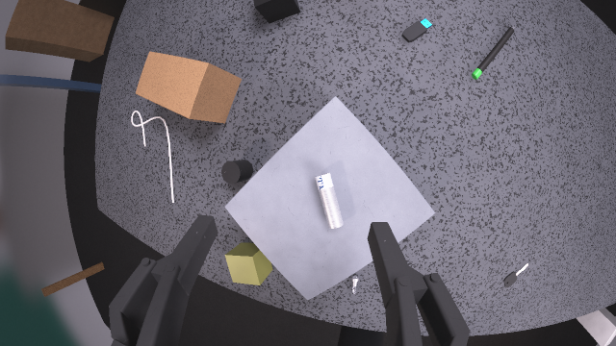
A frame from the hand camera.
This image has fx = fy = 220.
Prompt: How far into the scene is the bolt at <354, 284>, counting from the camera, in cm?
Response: 27.1cm.

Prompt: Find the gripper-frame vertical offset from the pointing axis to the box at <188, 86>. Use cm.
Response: 7.1cm up.

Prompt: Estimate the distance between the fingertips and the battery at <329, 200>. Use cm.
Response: 8.1cm.

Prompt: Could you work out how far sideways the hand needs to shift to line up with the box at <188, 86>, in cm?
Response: 13.5cm to the left.

